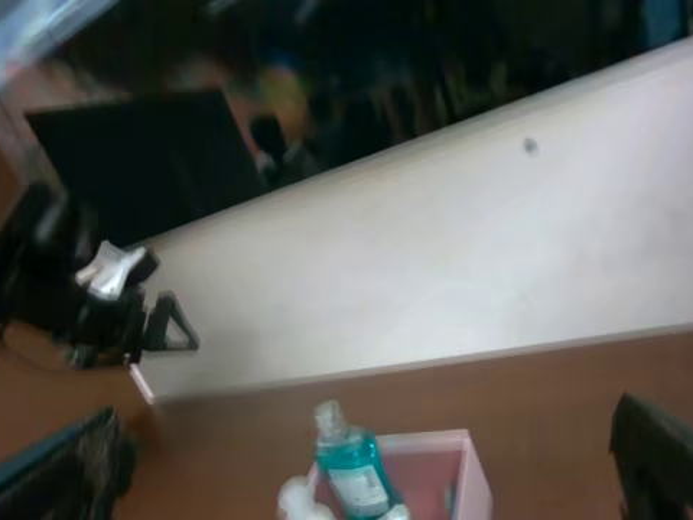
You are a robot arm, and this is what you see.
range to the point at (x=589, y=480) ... 52 centimeters
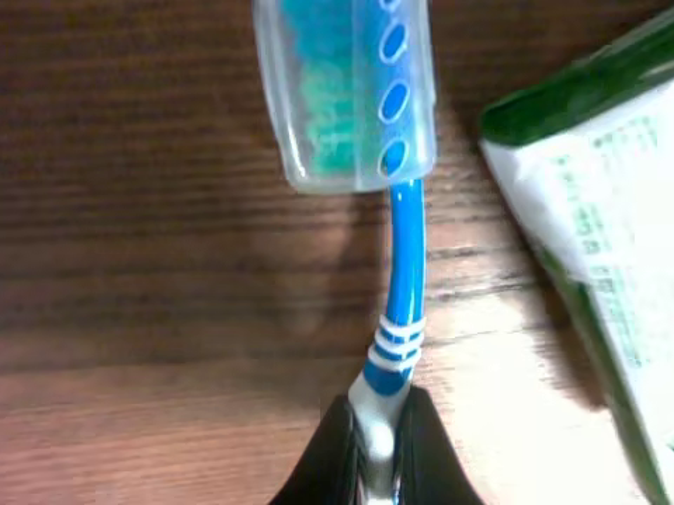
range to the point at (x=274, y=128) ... 8 centimeters
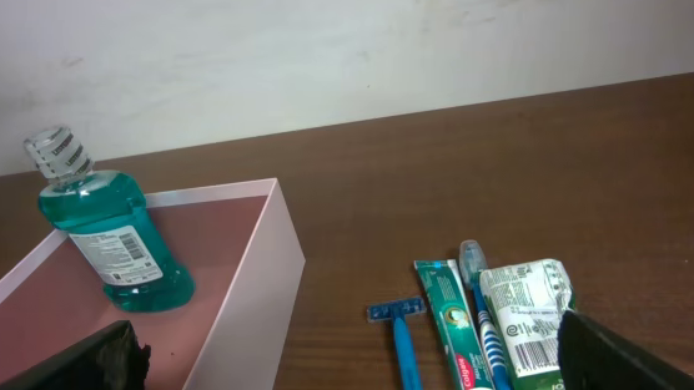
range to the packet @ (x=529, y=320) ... 24 centimeters
